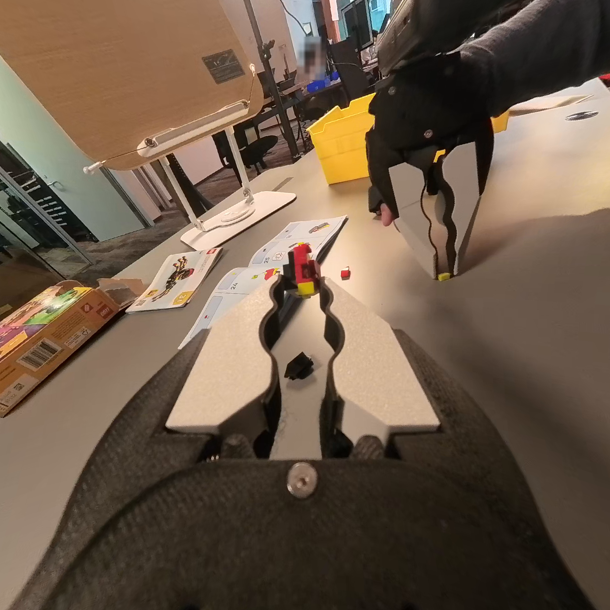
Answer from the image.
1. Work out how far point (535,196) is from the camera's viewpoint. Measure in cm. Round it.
28
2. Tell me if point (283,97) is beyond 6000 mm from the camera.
no
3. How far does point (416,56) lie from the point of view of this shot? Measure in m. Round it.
0.16
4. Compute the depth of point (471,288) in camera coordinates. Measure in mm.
215
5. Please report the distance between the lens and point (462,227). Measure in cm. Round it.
21
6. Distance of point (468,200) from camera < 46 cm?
yes
